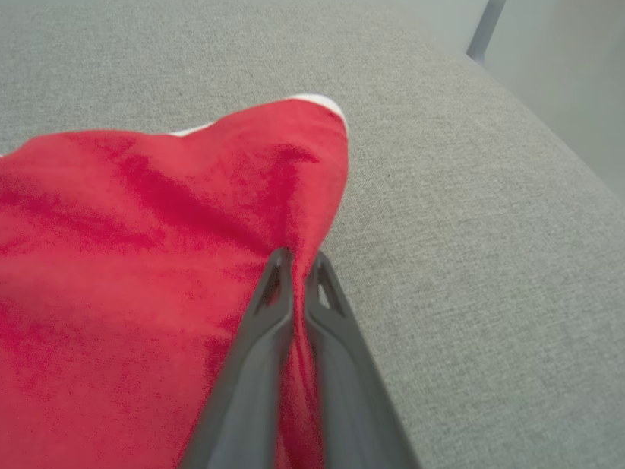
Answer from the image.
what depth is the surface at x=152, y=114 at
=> 0.195 m
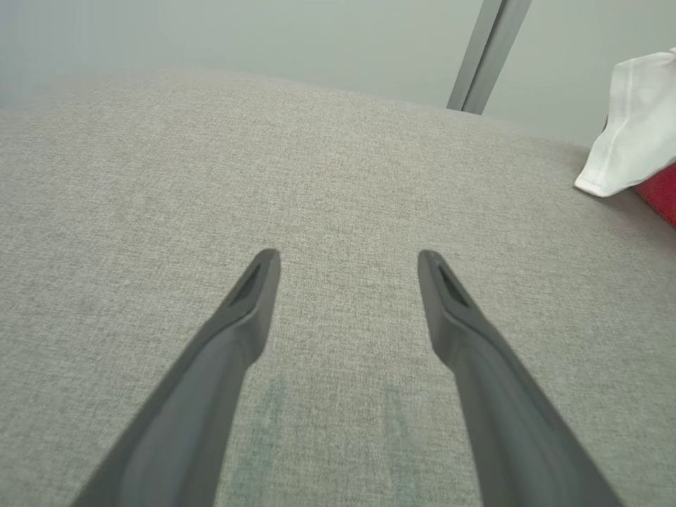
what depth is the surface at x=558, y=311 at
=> 0.187 m
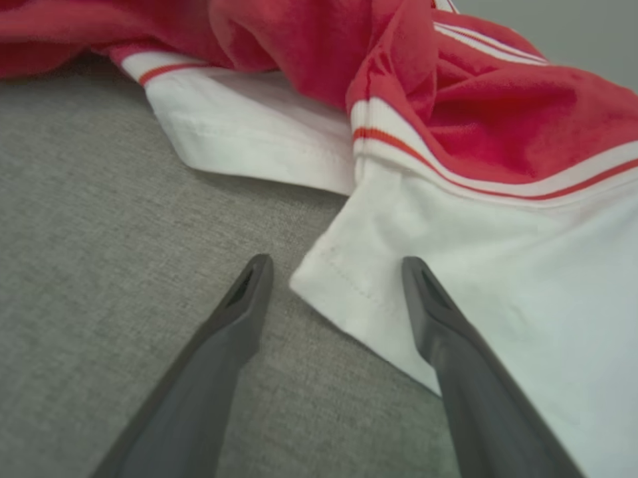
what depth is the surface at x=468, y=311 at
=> 0.101 m
